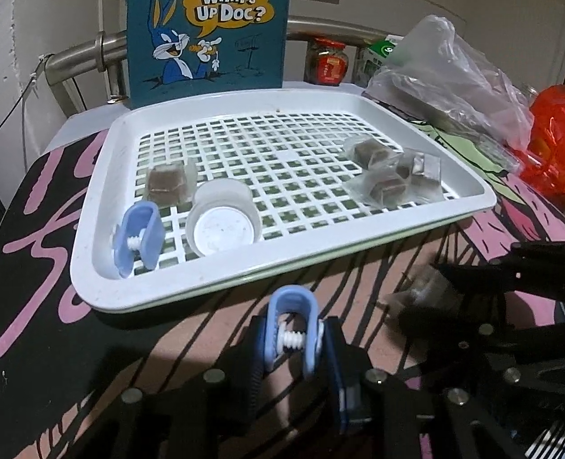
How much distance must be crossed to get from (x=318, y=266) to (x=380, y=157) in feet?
0.384

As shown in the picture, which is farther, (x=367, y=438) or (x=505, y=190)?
(x=505, y=190)

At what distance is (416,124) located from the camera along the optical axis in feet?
1.288

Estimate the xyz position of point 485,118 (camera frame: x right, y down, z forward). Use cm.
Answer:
(34.2, -20.0, 34.9)

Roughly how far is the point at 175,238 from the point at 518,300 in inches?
9.93

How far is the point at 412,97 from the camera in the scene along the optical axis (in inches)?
15.58

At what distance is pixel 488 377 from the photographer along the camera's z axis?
7.4 centimetres

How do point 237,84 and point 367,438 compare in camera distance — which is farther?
point 237,84

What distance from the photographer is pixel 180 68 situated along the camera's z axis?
1.188ft

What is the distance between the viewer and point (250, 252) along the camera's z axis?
0.392ft

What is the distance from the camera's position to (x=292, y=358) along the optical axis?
0.122 meters

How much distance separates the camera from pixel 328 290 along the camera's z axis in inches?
6.05

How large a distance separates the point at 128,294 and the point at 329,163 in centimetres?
19.0

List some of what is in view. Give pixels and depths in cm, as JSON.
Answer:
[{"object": "white tray", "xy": [164, 283], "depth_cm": 10.6}]

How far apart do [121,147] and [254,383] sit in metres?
0.230

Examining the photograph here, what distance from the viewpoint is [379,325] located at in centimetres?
13.8

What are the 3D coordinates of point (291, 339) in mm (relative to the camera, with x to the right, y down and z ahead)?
(4, 47, 111)

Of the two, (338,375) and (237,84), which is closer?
(338,375)
